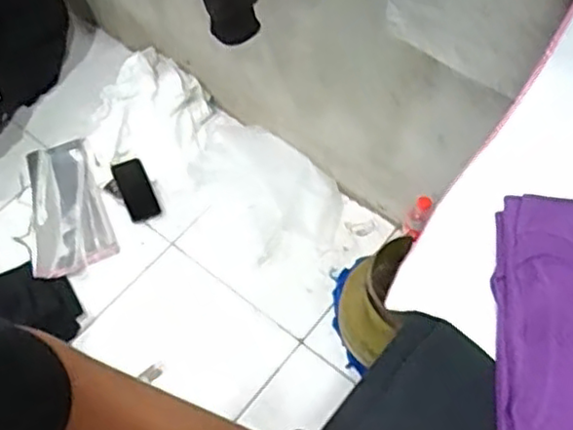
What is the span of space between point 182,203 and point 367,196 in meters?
0.44

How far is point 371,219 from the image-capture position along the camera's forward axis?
1644 millimetres

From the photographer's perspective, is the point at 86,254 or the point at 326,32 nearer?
the point at 326,32

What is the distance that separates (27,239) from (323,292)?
2.268ft

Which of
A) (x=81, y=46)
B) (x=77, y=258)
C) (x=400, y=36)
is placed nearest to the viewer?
(x=400, y=36)

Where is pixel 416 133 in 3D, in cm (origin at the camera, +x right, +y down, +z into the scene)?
(25.6, -16.1, 133.9)

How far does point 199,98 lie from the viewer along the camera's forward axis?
5.759ft

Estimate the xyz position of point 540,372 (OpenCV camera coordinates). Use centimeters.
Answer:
(21.3, 13.3, 56.9)

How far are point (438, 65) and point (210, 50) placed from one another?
70.6cm

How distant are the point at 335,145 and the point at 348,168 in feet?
0.22

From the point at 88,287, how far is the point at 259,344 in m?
0.41

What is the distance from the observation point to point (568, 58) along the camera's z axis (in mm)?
824

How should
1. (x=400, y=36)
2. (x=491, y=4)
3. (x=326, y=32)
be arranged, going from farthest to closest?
(x=326, y=32) → (x=400, y=36) → (x=491, y=4)

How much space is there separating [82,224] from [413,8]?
0.93m

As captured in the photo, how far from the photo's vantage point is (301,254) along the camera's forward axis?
157.2 centimetres

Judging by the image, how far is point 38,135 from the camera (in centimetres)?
169.7

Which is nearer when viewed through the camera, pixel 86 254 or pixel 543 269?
pixel 543 269

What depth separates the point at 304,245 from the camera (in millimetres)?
1603

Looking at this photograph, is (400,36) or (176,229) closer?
(400,36)

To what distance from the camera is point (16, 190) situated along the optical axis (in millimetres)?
1653

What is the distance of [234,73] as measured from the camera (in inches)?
65.95

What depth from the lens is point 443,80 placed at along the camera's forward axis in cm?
118.4

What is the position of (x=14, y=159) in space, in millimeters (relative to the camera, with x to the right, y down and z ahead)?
(-654, -133, 1672)
